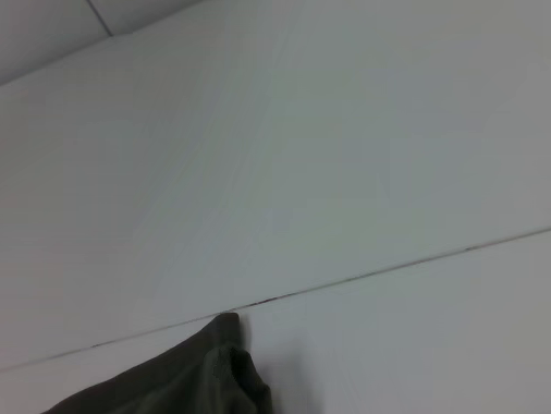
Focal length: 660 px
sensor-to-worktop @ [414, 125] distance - 42.3 cm.
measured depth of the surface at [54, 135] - 71.9 cm.
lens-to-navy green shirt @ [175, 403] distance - 31.5 cm.
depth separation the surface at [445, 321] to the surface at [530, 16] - 16.2 cm.
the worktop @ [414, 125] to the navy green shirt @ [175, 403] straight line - 22.6 cm.
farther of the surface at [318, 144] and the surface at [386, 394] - The surface at [318, 144].
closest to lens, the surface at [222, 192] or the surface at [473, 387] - The surface at [473, 387].
